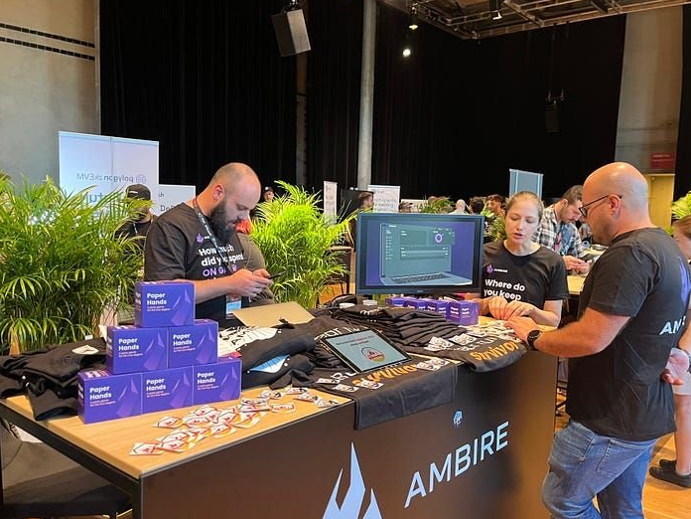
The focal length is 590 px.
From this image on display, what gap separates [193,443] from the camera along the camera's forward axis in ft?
3.46

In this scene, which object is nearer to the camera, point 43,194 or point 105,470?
point 105,470

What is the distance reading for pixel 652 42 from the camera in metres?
12.1

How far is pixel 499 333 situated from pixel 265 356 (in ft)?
3.06

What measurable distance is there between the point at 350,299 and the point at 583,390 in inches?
37.2

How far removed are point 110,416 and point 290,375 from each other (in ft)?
1.39

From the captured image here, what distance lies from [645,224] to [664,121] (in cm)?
1215

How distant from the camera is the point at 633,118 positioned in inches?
491

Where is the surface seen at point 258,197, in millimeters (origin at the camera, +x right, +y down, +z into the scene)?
(-372, -265, 2528)

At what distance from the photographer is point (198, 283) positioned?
7.26 ft

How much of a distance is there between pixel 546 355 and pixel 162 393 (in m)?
1.40

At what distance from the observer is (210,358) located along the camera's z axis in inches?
49.9

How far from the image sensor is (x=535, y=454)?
2.10 metres

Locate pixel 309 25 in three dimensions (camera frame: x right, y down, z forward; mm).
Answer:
(-651, -4209, 10709)

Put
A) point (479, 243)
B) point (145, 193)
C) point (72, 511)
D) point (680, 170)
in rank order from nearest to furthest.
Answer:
point (72, 511) → point (479, 243) → point (145, 193) → point (680, 170)

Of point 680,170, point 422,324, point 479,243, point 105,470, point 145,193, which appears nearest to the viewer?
point 105,470

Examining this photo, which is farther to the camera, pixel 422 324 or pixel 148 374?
pixel 422 324

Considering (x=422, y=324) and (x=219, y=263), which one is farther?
(x=219, y=263)

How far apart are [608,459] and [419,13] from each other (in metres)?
12.6

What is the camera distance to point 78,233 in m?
2.21

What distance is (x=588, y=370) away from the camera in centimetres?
176

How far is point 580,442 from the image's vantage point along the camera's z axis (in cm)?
173

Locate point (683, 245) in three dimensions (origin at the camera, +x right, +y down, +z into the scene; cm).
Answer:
(173, -7, 297)
